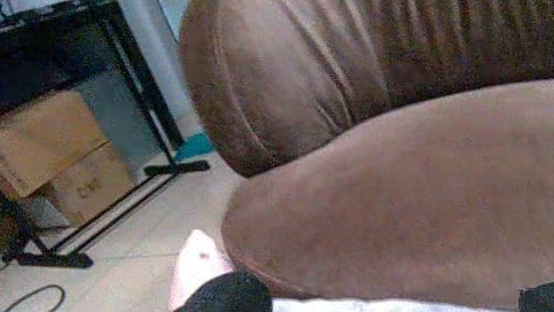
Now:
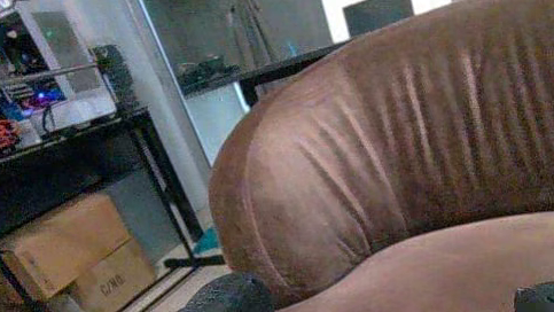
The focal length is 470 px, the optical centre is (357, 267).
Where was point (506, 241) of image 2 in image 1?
[490, 102]
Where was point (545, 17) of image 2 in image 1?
out of view
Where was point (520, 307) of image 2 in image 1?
on the gripper
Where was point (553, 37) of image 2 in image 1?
out of view
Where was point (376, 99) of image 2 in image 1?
out of view
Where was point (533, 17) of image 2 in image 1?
out of view
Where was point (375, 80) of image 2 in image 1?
out of view
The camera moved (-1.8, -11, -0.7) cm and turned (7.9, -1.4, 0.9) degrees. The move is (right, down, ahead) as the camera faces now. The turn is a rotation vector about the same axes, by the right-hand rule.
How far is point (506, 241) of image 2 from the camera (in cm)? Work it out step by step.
In image 1: (490, 102)
Lens distortion: small
Without the rotation = (490, 102) rotated by (-7.9, 1.4, -0.9) degrees = (495, 169)
Shift in y = 169 - 241 = -72 px
Pixels from centre = 169 - 267 = -98 px
Depth = (focal length × move down - pixels from centre × move ahead) / shift = (470 × (-11) - (-98) × (-0.7)) / (-72) = (-5170 - 68.6) / (-72) = -5238.6 / (-72) = 72.8 cm
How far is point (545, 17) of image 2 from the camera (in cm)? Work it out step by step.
In image 1: out of view, so can't triangulate
Depth by eye ≈ 75.1 cm
